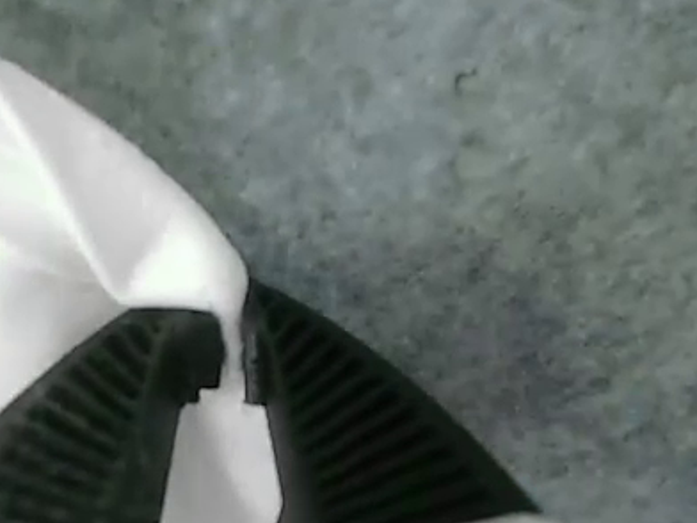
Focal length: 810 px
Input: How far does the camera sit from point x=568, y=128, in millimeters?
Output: Looks like 116 millimetres.
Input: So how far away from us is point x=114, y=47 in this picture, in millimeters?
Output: I'd estimate 103 millimetres.
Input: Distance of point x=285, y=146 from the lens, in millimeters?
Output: 111 millimetres.
